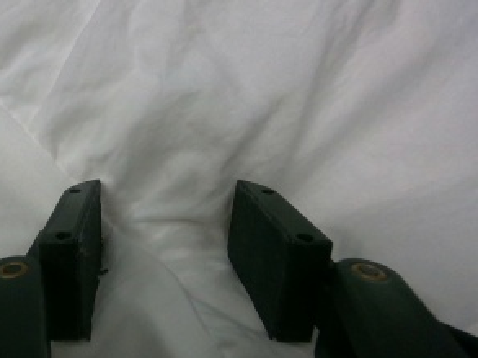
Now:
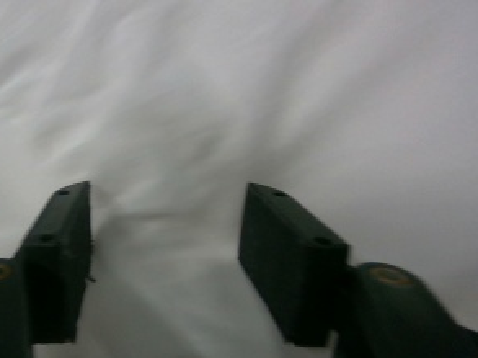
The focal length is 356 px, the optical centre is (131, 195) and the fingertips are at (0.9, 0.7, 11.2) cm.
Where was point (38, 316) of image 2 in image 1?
[53, 313]
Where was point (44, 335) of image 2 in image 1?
[59, 332]
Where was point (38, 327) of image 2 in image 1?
[53, 324]
